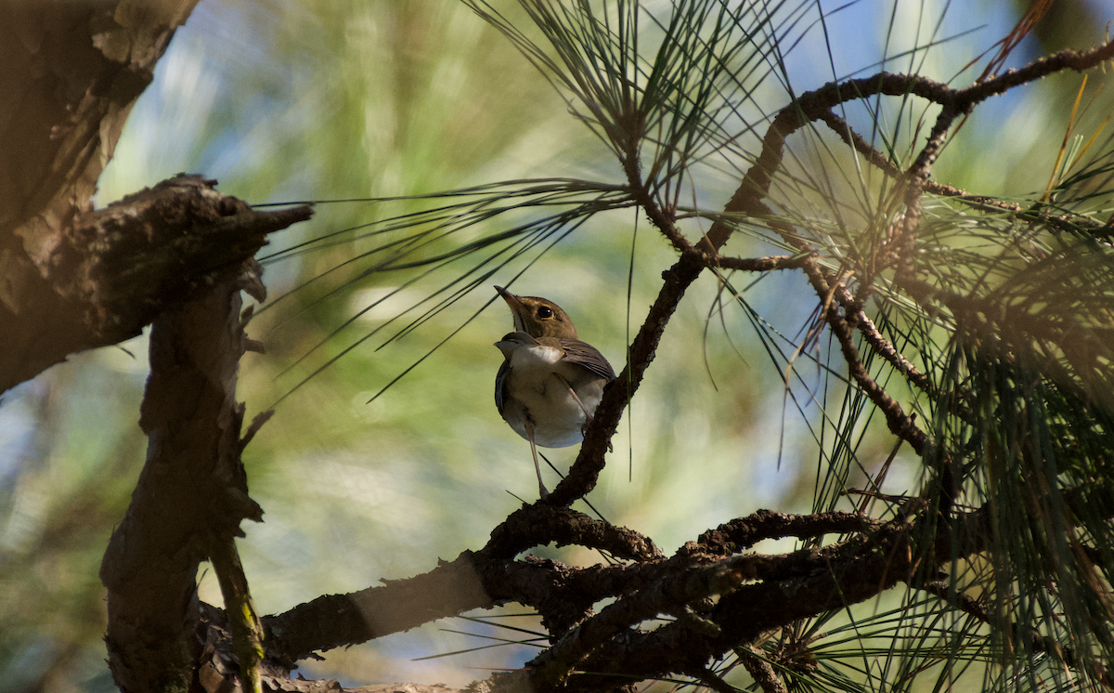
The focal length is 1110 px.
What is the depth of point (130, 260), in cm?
40.6
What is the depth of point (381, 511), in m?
0.686
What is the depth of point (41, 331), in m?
0.401
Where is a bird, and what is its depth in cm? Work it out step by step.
Pixel: (546, 378)
Opposite edges: (535, 297), (548, 493)
Size in the image = √((548 - 535)² + (493 - 297)²) = 196 px
Real size ≈ 12.5 cm
Depth = focal length × real size / size in the image = 1110 × 12.5 / 196 = 70.8 cm
